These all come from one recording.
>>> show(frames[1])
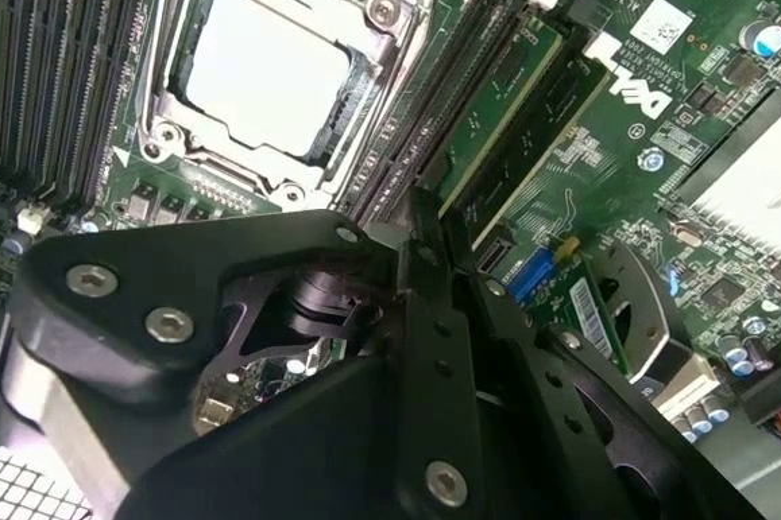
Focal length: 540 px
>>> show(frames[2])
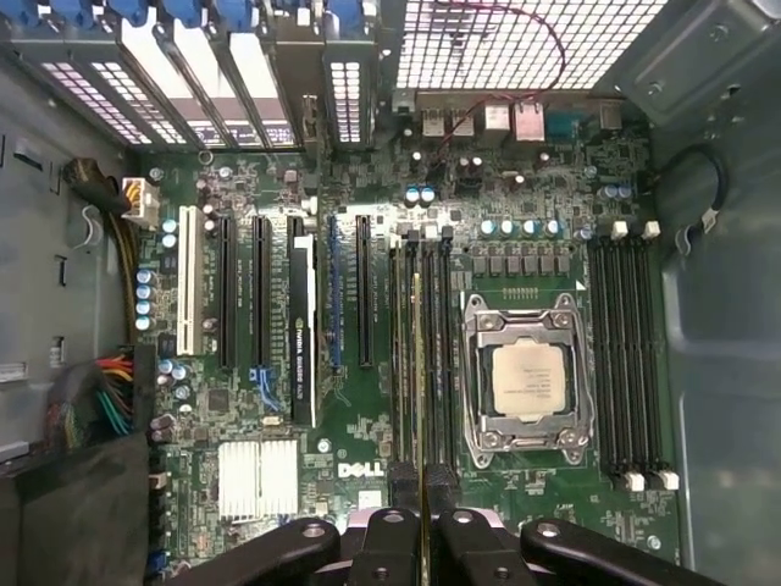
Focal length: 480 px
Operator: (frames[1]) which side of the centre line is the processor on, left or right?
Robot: left
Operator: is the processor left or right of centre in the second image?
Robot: right
